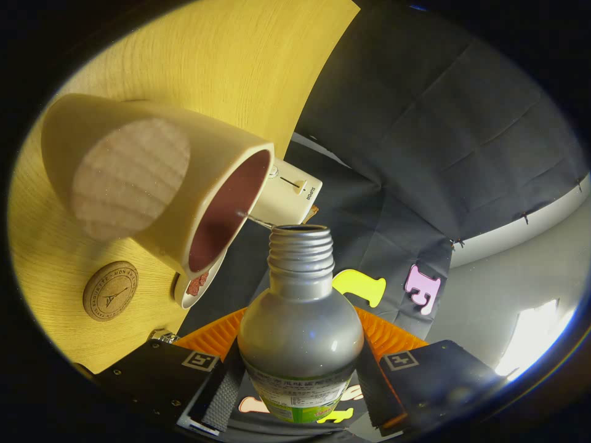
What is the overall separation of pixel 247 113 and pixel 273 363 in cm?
29.4

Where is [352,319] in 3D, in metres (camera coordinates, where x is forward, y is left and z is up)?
(0.086, -0.028, -0.055)

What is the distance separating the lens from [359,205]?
0.968 metres

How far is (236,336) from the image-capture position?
0.092 meters

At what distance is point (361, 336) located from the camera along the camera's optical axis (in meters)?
0.086

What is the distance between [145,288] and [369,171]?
113.2 cm

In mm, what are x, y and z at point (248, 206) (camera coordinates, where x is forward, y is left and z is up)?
(129, 31, 11)

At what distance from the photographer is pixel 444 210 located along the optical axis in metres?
1.057

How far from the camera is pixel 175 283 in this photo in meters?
0.313

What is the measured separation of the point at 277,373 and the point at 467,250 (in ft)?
8.194

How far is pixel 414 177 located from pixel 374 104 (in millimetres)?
512

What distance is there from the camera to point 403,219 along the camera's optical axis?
1055 millimetres

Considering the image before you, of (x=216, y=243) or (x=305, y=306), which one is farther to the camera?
(x=216, y=243)

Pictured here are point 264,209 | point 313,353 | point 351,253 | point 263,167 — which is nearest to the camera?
point 313,353

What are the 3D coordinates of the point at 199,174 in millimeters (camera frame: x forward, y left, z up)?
(54, 29, 16)

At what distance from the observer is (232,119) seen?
0.670ft

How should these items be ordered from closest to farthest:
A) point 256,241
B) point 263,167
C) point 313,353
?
point 313,353, point 263,167, point 256,241

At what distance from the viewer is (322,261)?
8.5 cm

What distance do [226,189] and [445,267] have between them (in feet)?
4.917

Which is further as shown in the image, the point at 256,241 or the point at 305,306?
the point at 256,241

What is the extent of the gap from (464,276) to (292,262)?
2.876 m

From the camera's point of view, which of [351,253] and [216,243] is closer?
[216,243]

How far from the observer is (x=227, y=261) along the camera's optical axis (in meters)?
0.669
